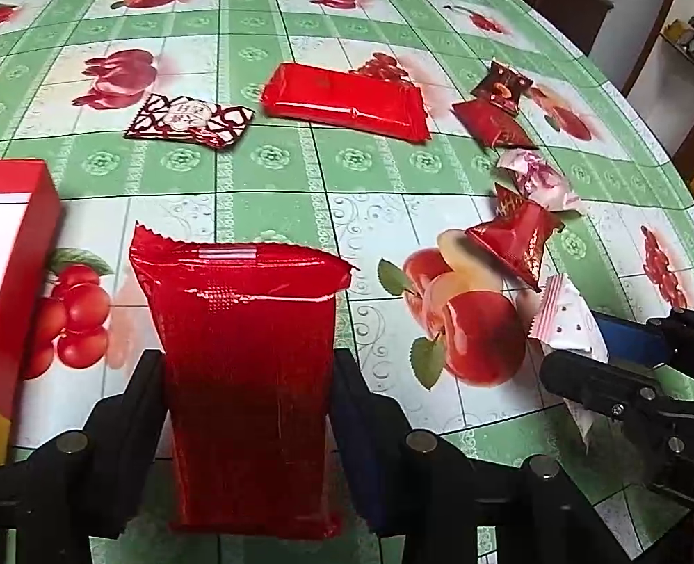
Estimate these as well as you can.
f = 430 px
In terms of distance to the camera, between the spot at (93, 30) and the spot at (130, 176) the larger belongs to the spot at (93, 30).
In terms of distance to the camera, between the spot at (463, 94) and the spot at (471, 315) the larger belongs to the spot at (463, 94).
The depth at the spot at (10, 18) is 29.2 cm.
From the viewpoint of this photo, the spot at (133, 83) is 25.7 cm away.
The spot at (124, 55) appears at a camera distance of 27.5 cm.
Going straight from the spot at (133, 83) to the spot at (124, 55) covers 4.8 cm.
The straight-line distance between the spot at (130, 176) and the spot at (471, 315) is 19.8 cm.
